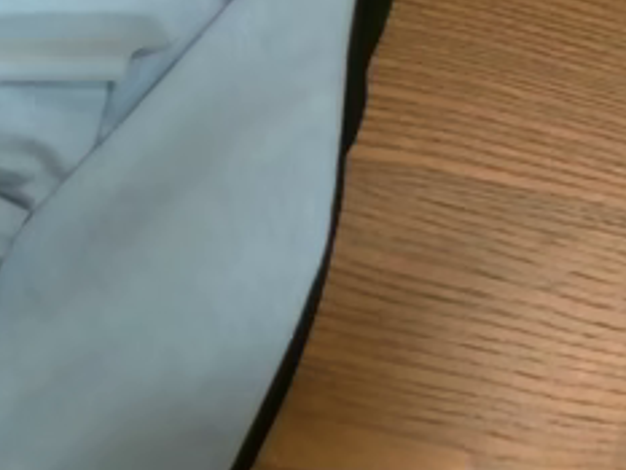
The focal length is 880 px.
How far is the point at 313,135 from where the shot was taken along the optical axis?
0.857ft

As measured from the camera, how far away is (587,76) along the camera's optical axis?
28.2cm

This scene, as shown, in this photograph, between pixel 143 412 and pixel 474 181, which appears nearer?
pixel 143 412

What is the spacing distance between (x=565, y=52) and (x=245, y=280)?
127 mm

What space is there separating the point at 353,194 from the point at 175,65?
0.215 feet

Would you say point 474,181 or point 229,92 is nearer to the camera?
point 229,92

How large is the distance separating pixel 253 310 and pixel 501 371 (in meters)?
0.082

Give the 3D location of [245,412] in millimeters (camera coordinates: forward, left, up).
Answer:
(264, 19, -53)

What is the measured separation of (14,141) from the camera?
0.266m

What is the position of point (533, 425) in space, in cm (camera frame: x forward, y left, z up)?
(27.6, -7.2, -6.2)

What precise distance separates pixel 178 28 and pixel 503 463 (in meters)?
0.166

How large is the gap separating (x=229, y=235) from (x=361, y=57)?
68 mm

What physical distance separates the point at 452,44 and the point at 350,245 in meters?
0.073

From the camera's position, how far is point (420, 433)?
0.278 metres

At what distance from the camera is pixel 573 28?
283 mm

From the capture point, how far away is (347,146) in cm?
27.9

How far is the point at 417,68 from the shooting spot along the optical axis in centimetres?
28.6

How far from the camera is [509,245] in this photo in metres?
0.280

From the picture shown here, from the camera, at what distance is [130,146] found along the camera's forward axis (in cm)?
26.4

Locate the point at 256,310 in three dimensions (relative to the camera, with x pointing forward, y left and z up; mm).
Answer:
(264, 16, -22)
